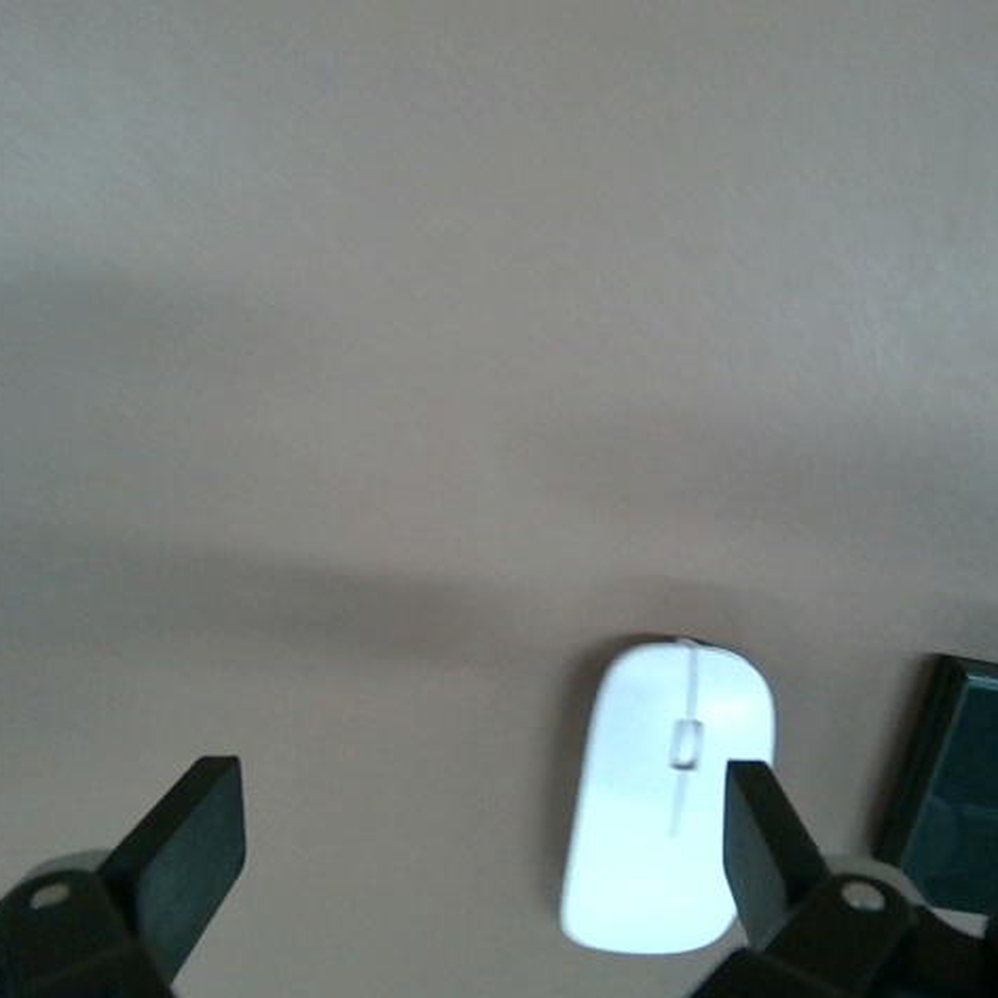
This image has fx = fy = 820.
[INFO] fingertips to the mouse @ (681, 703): 9.6 cm.
